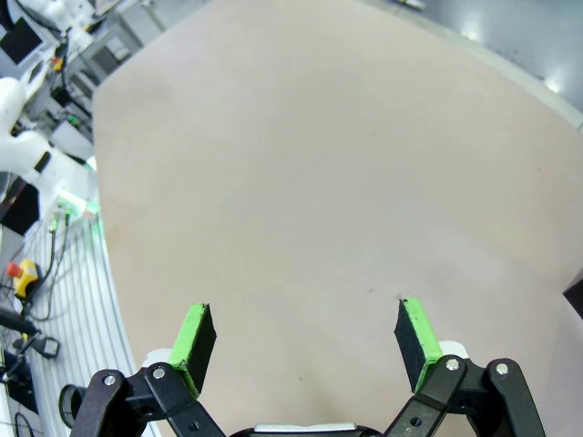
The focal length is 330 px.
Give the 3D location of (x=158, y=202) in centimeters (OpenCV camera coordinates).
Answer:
(-19.4, -3.5, 45.6)

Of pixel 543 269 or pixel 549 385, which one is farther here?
pixel 543 269

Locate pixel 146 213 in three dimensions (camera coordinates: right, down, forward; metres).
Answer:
(-0.213, -0.019, 0.455)

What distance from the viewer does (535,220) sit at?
0.268 meters

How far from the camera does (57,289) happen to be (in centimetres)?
67.6

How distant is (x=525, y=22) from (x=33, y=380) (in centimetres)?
300.6

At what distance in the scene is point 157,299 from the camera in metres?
0.382

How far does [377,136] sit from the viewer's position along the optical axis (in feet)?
1.230

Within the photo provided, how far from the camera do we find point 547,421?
18.9cm

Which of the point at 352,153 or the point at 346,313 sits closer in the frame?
the point at 346,313

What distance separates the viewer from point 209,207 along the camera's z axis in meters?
0.415

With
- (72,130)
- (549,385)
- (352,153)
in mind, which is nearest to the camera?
(549,385)

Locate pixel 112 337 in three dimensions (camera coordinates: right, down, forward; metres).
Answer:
(-0.350, 0.217, 0.558)

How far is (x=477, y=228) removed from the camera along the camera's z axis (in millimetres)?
288

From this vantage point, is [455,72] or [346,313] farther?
[455,72]

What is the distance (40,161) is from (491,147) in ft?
2.853

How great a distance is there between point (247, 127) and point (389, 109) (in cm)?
19.9

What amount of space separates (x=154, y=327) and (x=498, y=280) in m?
0.378

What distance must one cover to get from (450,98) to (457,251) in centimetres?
20.2

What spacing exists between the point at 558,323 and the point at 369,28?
50.0 cm

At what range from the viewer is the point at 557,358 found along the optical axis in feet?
0.685

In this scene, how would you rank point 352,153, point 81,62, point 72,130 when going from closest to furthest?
point 352,153 → point 81,62 → point 72,130

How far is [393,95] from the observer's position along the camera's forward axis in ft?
1.289
